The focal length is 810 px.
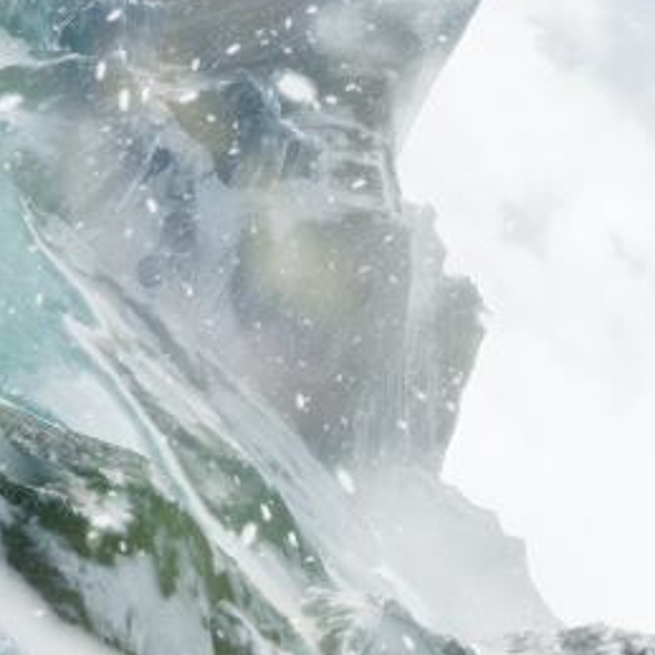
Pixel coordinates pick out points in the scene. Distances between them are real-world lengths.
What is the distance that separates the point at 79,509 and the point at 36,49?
34502mm

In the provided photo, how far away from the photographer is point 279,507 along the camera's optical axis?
54.5 ft

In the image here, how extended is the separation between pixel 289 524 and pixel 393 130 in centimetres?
4047

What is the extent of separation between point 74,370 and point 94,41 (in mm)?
33160

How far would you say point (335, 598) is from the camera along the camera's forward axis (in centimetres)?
1450

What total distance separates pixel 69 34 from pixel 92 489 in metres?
39.1

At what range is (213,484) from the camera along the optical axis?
15.3m

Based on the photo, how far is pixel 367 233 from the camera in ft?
126

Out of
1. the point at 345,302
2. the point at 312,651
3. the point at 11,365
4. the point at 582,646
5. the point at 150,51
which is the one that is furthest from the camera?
the point at 150,51

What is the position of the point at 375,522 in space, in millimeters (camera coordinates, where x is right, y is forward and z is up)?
(1693, 36709, -7920)

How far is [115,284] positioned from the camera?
76.3 feet

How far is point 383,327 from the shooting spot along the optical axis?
129ft

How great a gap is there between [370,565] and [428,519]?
73.2 feet

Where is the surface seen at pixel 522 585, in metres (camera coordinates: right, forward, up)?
(8.90, 43.36, -11.96)

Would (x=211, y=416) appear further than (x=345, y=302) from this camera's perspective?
No

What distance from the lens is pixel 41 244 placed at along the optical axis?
68.0 feet

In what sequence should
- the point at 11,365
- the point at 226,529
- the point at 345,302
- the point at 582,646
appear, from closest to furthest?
the point at 11,365, the point at 226,529, the point at 582,646, the point at 345,302

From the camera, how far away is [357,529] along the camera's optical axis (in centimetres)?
2647

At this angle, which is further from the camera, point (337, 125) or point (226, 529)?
point (337, 125)

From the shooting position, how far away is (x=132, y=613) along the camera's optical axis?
8022 millimetres

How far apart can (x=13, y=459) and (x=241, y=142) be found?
30.4 m

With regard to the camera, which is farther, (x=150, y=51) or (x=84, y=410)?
(x=150, y=51)

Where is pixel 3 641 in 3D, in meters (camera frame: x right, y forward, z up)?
(-2.59, 6.48, -2.43)
